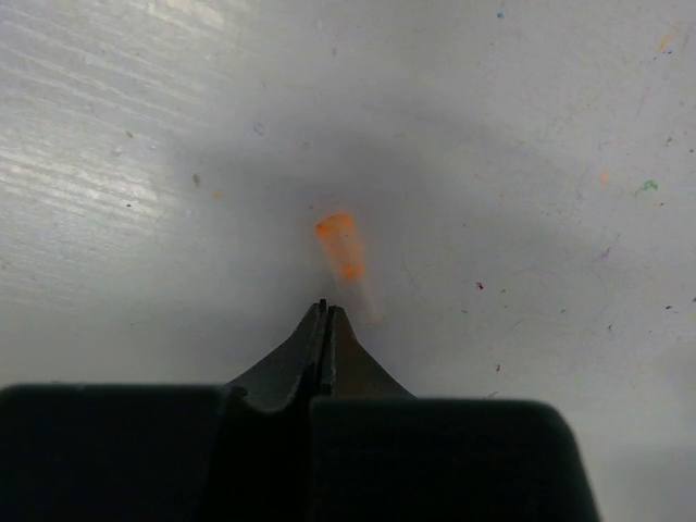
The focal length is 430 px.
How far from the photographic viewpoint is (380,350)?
165 millimetres

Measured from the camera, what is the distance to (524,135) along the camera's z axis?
0.148 m

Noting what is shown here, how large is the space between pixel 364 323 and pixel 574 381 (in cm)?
11.1

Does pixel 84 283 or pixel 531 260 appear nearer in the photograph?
pixel 84 283

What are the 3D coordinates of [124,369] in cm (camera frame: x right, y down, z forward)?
(-7.6, 3.6, 14.4)

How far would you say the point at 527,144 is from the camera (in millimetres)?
149

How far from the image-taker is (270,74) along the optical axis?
0.122 meters

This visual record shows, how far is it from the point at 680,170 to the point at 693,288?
2.40 inches

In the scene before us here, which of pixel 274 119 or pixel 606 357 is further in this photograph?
pixel 606 357

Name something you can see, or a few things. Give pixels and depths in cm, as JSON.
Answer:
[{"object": "orange pen cap", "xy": [338, 241], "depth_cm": 14.5}]

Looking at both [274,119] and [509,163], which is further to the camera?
[509,163]

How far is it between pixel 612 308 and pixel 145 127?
196mm

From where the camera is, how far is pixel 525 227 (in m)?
0.161

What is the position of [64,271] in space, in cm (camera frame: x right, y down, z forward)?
(-8.6, 0.2, 12.8)

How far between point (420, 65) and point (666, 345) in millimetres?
181

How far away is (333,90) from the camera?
12.8 cm

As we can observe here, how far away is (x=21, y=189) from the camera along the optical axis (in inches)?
4.64

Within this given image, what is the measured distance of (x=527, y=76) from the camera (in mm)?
140
